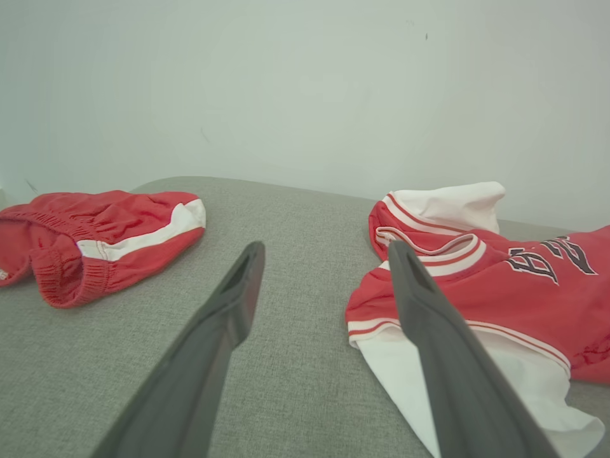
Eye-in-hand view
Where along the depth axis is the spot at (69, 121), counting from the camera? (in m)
It's roughly 0.704m from the lens.
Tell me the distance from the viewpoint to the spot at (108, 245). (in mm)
Maybe 281mm.
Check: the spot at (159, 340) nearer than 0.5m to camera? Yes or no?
Yes.
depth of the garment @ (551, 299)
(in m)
It's about 0.250m away.
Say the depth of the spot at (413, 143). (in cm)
60.6cm or so.
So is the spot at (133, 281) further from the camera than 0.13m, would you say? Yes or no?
Yes.
